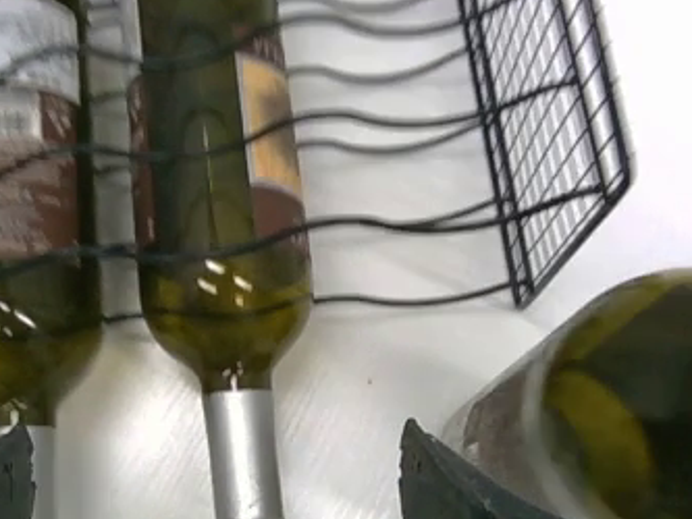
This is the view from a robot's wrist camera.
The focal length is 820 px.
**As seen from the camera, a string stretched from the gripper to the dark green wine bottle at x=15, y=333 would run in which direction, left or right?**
Left.

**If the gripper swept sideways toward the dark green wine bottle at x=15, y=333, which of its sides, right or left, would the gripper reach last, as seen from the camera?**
Left.

